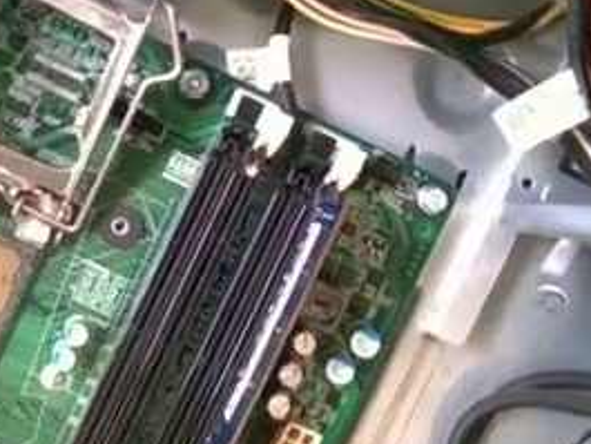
pixel (163,259) further than 47 cm from cam
Answer yes or no.
no
What is the distance between the camera and pixel (70,181)? In cm, please.
around 22.0 cm
Estimate depth: pixel (253,79). In cm, please.
around 24.5 cm
Depth estimate for pixel (230,170), please. In cm, please.
around 23.3 cm
Less than 50 cm between the lens and pixel (212,413)? Answer yes or no.
yes
Distance from pixel (438,353) to pixel (230,170)? In cm, please.
around 8.4 cm
